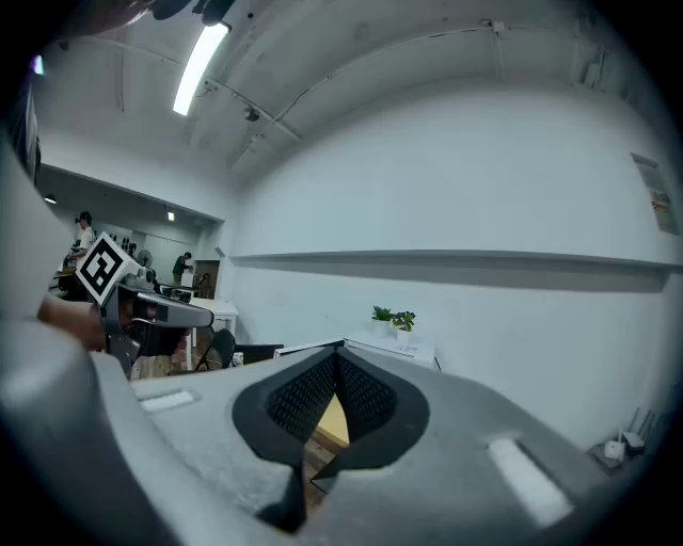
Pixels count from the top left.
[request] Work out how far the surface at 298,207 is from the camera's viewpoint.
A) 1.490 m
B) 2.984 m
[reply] A
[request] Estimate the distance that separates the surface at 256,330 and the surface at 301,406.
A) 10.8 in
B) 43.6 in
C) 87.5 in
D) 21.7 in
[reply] C
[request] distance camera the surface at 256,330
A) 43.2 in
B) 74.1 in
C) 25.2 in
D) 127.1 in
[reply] B
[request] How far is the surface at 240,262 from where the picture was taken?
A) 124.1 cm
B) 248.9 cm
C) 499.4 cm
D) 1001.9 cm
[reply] B
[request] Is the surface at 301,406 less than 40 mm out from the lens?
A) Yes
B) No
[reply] B
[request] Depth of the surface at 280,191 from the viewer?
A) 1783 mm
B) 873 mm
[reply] A
